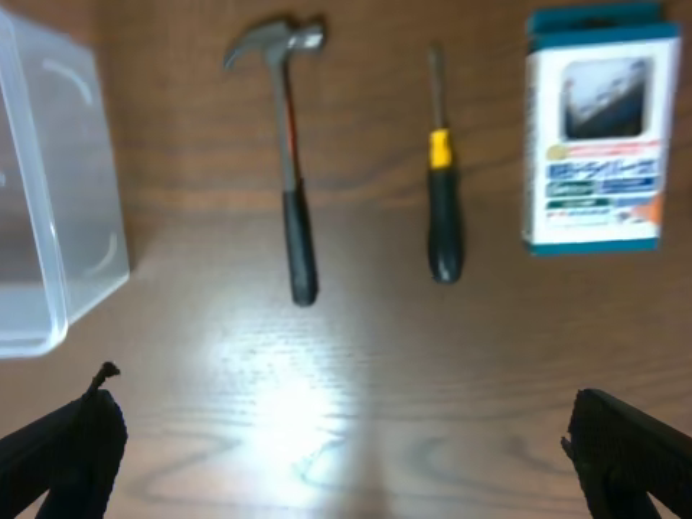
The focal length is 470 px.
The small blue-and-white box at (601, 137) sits 27.7cm from the camera.
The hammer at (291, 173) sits 31.1cm from the camera.
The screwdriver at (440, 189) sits 29.8cm from the camera.
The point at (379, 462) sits 36.6cm from the camera.
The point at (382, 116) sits 30.3cm from the camera.
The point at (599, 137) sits 27.8cm from the camera.
